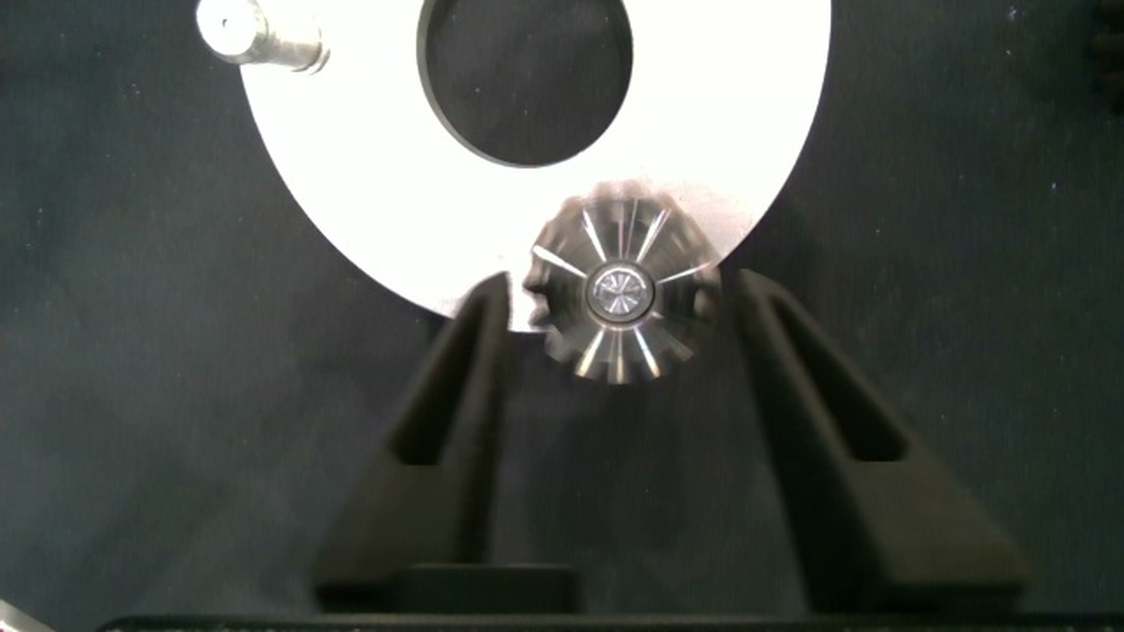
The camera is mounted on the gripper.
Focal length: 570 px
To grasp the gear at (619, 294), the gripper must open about 4.1 cm.
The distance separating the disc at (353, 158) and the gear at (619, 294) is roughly 7.8 cm.
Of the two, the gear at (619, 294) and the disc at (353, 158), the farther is the disc.
